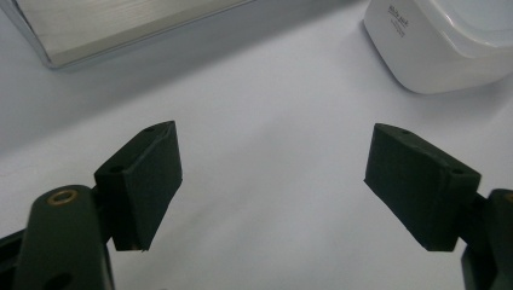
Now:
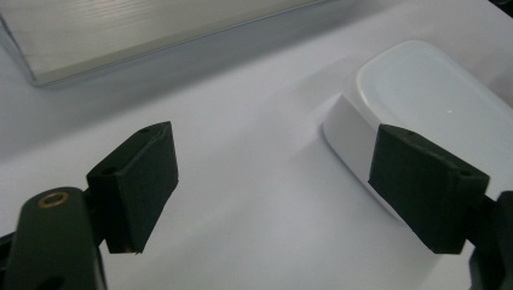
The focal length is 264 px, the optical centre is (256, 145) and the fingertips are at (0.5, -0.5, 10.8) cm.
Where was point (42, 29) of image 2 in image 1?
[54, 7]
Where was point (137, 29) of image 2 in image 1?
[153, 4]
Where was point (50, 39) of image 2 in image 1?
[63, 17]
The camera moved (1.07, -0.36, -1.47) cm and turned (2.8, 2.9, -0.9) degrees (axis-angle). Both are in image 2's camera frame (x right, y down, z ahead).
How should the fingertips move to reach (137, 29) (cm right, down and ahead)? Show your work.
In image 1: (153, 4)
Lens distortion: small
With the camera's turn undone = (153, 4) rotated by (-2.8, -2.9, 0.9) degrees = (142, 16)
Parallax in y = 16 - 29 = -13 px
Pixels from centre = 16 - 145 = -129 px
Depth = (focal length · move down - pixels from centre · move ahead) / parallax = (264 · (-0.36) - (-129) · (-1.47)) / (-13) = (-95.04 - 189.63) / (-13) = -284.67 / (-13) = 21.9 cm
Right of the camera = (x - centre x) · depth / focal length = (137 - 256) · 21.9 / 264 = -9.9 cm
Down from the camera = (y - centre y) · depth / focal length = (29 - 145) · 21.9 / 264 = -9.6 cm
Offset = (right, down, depth) - fingertips = (-9.9, -9.6, 21.9) - (0.5, -0.5, 10.8) = (-10.4, -9.1, 11.1) cm
Between the fingers? no
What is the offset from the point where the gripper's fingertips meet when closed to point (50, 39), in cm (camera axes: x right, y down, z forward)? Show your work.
In image 1: (63, 17)
Lens distortion: small
With the camera's turn undone = (63, 17) rotated by (-2.8, -2.9, 0.9) degrees = (48, 25)
Parallax in y = 25 - 39 = -14 px
Pixels from centre = 25 - 145 = -120 px
Depth = (focal length · move down - pixels from centre · move ahead) / parallax = (264 · (-0.36) - (-120) · (-1.47)) / (-14) = (-95.04 - 176.4) / (-14) = -271.44 / (-14) = 19.4 cm
Right of the camera ≈ -15.4 cm
Down from the camera ≈ -7.9 cm
Offset = (right, down, depth) - fingertips = (-15.4, -7.9, 19.4) - (0.5, -0.5, 10.8) = (-15.9, -7.4, 8.6) cm
Between the fingers? no
